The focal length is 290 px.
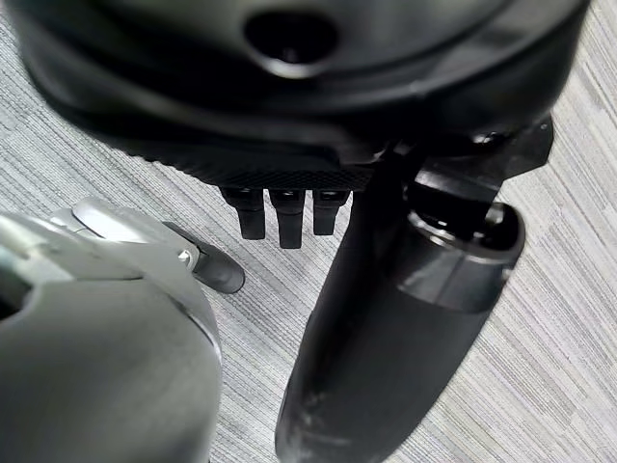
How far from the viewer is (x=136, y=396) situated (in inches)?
4.37

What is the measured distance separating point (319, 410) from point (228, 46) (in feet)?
0.281

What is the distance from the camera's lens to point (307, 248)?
1.884 ft

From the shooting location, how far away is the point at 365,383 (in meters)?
0.071

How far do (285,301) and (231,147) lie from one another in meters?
0.537

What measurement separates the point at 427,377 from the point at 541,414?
964mm

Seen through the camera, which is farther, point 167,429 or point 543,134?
point 167,429

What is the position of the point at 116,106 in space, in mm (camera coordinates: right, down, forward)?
(-39, -26, 55)

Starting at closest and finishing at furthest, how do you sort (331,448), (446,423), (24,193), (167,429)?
1. (331,448)
2. (167,429)
3. (24,193)
4. (446,423)

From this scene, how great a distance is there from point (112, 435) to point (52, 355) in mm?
33

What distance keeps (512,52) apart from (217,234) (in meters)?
0.548

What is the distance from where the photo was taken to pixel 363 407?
74mm

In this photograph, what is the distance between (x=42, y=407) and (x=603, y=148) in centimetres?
104.4

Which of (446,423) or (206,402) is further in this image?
(446,423)

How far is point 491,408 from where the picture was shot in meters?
0.710

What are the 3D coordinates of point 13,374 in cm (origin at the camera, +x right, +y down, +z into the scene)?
(-8.5, 3.6, 7.9)

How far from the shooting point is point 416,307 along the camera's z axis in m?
0.061

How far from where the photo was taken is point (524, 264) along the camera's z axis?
2.279 feet

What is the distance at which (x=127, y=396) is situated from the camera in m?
0.108

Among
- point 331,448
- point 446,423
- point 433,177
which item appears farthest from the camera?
point 446,423

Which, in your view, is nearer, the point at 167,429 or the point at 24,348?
the point at 24,348

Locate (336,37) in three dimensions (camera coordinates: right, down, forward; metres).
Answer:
(0.002, -0.034, 0.049)

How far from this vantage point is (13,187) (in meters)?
0.483
